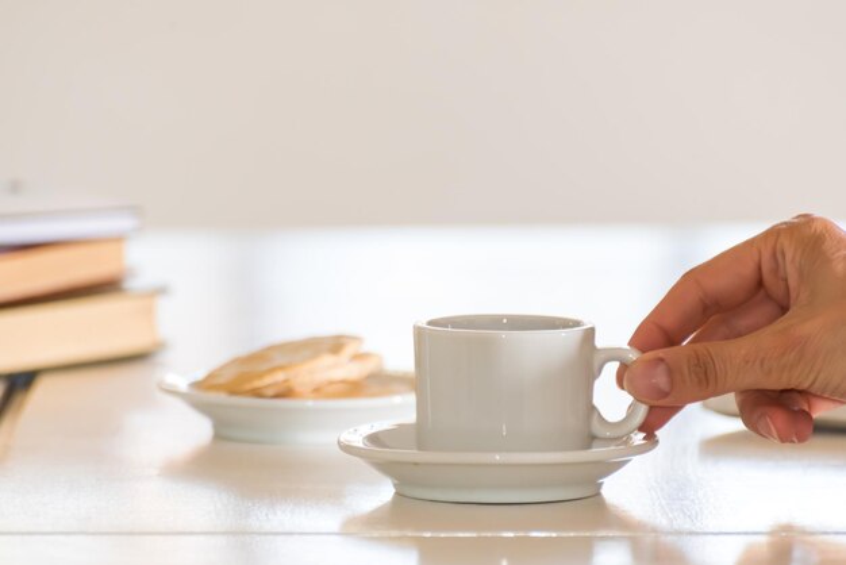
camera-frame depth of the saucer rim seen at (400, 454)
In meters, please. 0.832 m.
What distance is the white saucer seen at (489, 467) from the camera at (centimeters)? 82.8 cm.
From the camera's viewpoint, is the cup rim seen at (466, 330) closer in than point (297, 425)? Yes.
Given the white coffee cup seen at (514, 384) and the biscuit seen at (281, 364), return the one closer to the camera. The white coffee cup.
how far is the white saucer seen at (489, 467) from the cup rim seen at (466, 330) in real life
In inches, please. 2.2 in.
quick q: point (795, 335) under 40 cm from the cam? No.
